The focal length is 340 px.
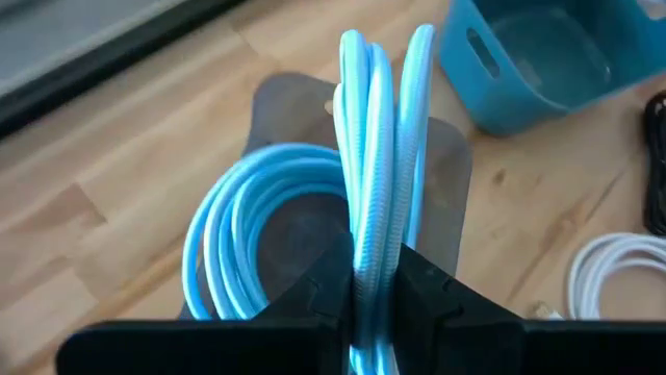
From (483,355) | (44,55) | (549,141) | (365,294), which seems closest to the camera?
(483,355)

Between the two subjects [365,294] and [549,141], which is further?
[549,141]

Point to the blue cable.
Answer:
(365, 198)

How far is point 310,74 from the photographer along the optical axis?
0.994 feet

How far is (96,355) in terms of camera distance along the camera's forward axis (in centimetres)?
3.7

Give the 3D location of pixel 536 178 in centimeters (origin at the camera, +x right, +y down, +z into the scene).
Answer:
(18.3, -1.1, 30.5)

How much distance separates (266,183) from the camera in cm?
17.2

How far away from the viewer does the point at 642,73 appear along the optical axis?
31.9 centimetres

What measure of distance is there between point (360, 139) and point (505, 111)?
226mm

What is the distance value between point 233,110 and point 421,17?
213 millimetres

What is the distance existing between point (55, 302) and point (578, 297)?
38.9 cm

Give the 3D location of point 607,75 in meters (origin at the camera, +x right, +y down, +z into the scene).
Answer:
(0.285, -0.121, 0.350)

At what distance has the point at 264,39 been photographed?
1.007 feet

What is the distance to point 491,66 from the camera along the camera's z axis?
0.273m

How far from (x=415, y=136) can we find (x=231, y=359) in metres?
0.066

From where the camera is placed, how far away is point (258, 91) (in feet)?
0.927

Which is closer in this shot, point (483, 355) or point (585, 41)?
point (483, 355)

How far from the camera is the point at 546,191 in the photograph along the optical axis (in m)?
0.302
